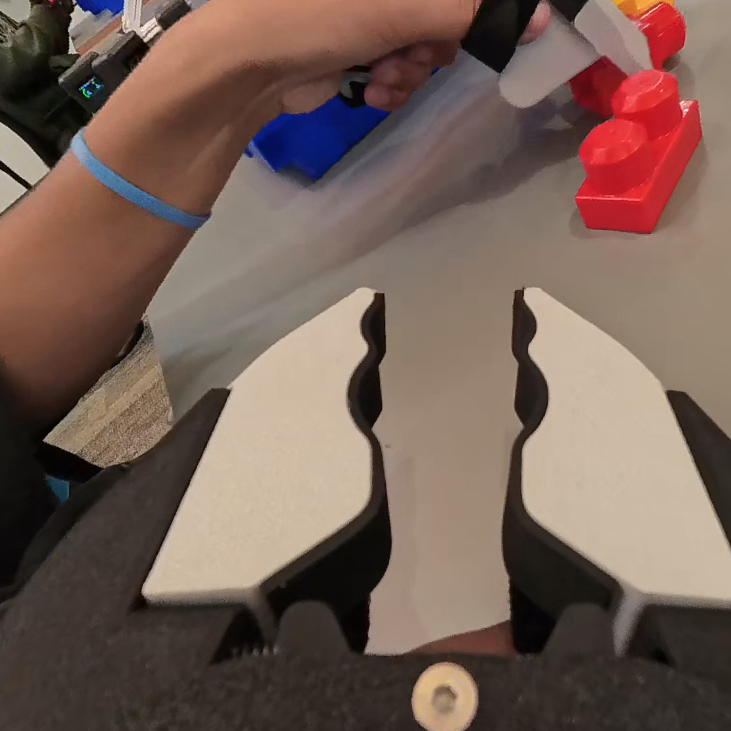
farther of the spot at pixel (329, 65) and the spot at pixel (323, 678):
the spot at pixel (329, 65)
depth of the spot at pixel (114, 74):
780 mm
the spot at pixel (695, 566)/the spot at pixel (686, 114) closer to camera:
the spot at pixel (695, 566)
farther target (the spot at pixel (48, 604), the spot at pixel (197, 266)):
the spot at pixel (197, 266)
